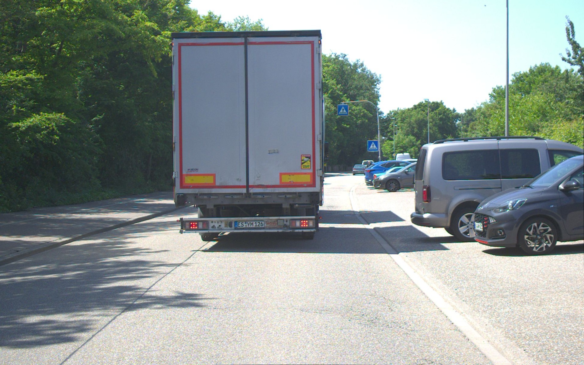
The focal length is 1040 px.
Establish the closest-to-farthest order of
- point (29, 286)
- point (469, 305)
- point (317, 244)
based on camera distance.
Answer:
point (469, 305) < point (29, 286) < point (317, 244)

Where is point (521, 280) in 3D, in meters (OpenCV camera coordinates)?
(2.85, 1.24, 12.80)

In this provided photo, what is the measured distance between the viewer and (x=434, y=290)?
41.1 feet

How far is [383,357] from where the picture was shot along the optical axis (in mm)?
8216

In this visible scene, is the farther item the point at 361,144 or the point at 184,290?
the point at 361,144

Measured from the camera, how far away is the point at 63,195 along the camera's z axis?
3713 centimetres

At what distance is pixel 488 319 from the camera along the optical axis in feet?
33.2

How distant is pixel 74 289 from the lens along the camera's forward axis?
12825 millimetres

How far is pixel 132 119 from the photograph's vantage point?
49.4m

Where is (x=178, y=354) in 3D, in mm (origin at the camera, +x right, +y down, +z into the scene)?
(-886, 1382, 8274)

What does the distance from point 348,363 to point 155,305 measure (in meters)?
3.62

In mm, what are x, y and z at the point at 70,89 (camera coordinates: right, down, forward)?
(-8163, -3273, 38673)

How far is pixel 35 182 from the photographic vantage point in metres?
39.5

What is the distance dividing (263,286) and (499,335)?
4031mm

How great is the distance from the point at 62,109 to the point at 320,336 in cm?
3033

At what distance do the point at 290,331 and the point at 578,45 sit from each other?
34.7m

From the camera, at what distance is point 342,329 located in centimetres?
953

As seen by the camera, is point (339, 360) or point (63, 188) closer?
point (339, 360)

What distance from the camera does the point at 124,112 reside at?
164 ft

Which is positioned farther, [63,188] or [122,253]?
[63,188]

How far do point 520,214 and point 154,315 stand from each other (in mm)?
7250

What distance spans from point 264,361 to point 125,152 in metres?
43.6

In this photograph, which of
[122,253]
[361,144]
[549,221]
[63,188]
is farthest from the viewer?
[361,144]
